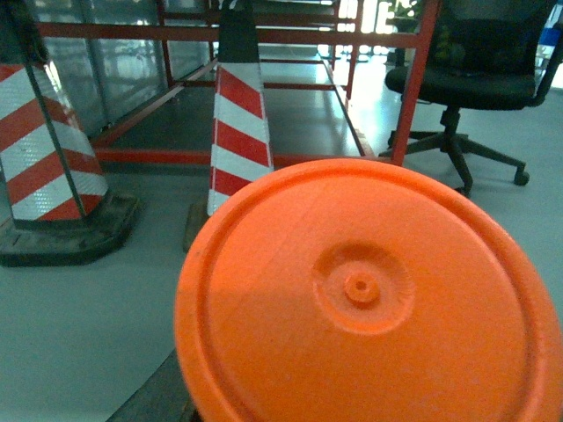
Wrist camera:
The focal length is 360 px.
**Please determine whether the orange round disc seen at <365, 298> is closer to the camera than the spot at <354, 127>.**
yep

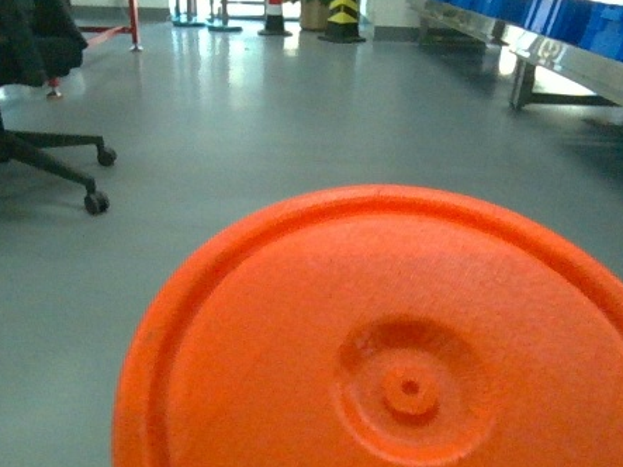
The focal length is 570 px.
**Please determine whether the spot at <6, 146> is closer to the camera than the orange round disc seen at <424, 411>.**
nope

